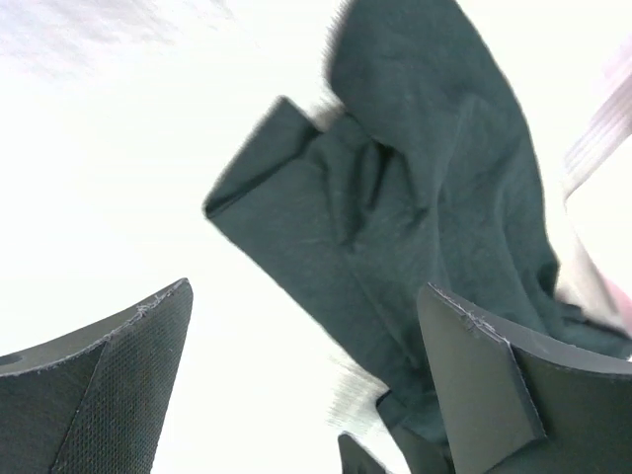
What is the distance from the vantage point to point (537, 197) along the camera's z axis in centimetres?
38.6

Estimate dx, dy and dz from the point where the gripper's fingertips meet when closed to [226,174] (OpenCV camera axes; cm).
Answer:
(-5.9, -6.3, 11.8)

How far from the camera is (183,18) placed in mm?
225

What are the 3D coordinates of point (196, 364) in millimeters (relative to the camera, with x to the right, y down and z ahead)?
(-98, 102, 314)

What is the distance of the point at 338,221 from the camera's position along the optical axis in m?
0.302

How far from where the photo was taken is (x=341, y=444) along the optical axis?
0.386 metres

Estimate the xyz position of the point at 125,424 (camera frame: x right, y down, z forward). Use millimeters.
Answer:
(-47, 45, 94)

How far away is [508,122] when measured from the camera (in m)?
0.336

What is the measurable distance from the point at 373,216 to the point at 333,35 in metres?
0.131

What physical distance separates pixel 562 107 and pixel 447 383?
35.0cm

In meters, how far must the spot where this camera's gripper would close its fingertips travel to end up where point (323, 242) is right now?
0.166

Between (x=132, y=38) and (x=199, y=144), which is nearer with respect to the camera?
(x=132, y=38)

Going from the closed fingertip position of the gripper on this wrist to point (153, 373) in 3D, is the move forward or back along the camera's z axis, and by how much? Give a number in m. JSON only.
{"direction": "back", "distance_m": 0.038}

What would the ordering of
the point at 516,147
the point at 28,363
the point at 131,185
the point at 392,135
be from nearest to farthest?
1. the point at 28,363
2. the point at 131,185
3. the point at 392,135
4. the point at 516,147

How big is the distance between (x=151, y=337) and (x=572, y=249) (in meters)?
0.478

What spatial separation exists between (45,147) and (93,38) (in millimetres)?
68

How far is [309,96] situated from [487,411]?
230 mm

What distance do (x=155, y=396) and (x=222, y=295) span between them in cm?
19.0

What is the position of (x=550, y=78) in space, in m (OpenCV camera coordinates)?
(0.207, -0.143, 0.340)

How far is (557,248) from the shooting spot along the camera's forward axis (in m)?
0.434

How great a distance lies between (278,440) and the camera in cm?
38.3

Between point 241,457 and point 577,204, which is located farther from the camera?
point 577,204

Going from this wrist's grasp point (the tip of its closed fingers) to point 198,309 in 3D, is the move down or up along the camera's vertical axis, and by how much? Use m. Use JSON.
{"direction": "down", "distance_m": 0.036}

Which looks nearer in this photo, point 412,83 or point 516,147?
point 412,83

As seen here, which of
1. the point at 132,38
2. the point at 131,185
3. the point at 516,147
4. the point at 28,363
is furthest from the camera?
the point at 516,147

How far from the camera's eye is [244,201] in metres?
0.277

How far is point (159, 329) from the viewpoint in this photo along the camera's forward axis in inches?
4.53
